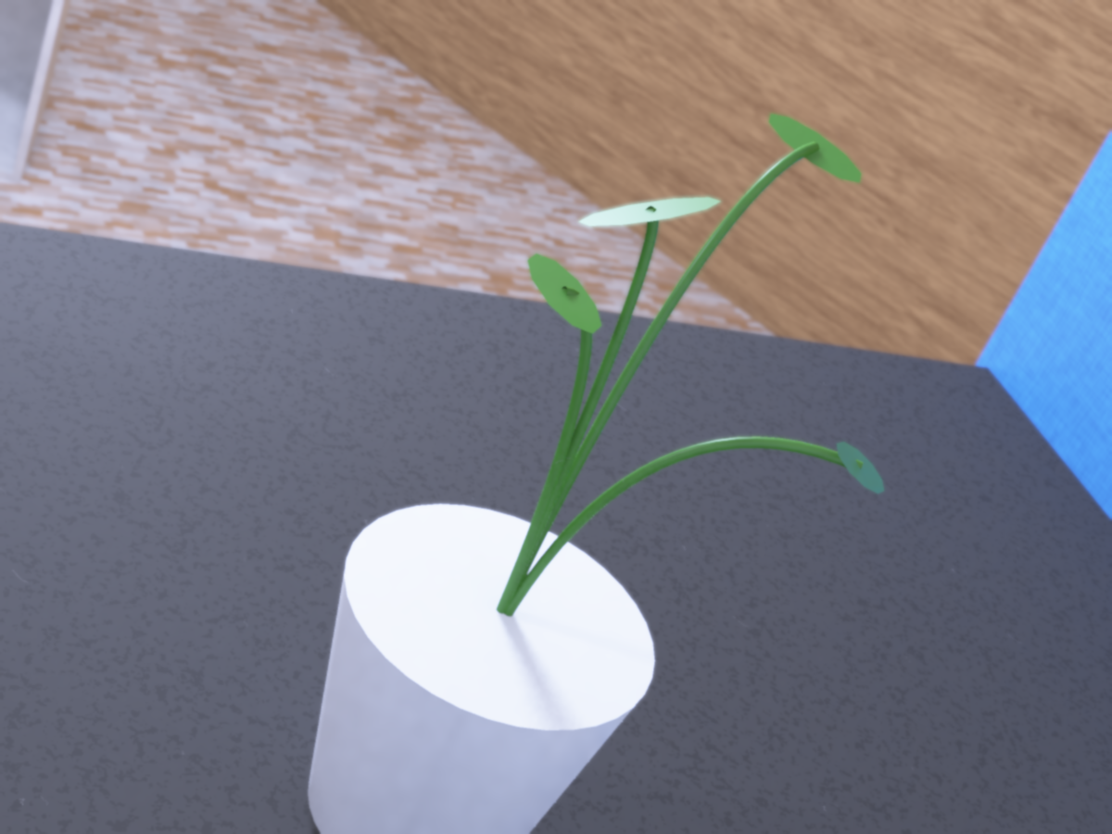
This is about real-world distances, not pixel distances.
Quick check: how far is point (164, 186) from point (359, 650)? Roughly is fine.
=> 227 centimetres.
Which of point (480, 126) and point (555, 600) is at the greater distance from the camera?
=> Point (480, 126).
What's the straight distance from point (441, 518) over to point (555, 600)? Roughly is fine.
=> 6 centimetres.
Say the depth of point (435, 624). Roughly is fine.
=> 65 centimetres.
